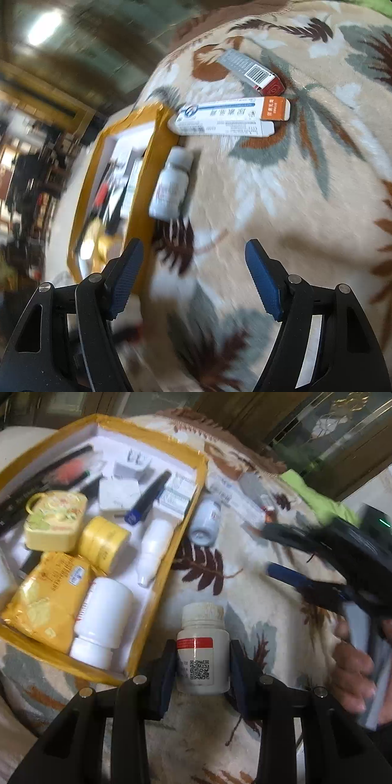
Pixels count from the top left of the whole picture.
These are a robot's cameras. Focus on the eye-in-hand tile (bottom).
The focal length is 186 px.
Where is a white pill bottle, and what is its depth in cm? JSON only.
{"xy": [202, 633], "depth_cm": 10.5}
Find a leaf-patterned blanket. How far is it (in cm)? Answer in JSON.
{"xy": [253, 609], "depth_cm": 22.5}
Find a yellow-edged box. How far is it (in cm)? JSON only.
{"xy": [168, 562], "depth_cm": 15.2}
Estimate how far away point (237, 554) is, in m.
0.244
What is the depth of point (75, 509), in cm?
11.0
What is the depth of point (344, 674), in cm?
13.1
